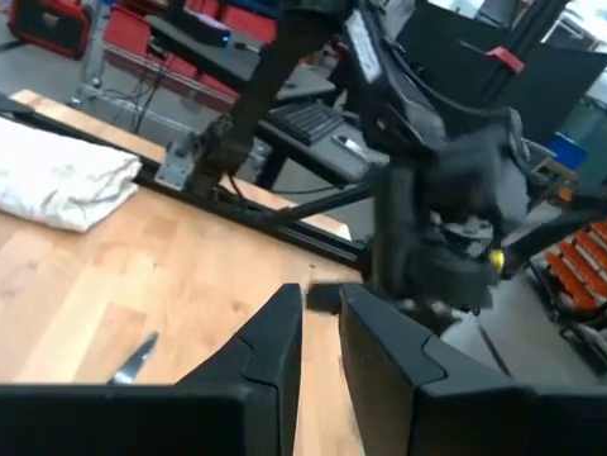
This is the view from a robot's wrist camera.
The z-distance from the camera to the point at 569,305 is 138 inches.
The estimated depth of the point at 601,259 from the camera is 134 inches.
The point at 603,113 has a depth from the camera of 172 inches.
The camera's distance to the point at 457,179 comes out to 14 inches.
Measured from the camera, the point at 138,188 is 27 inches away.
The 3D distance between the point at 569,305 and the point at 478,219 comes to 151 inches.
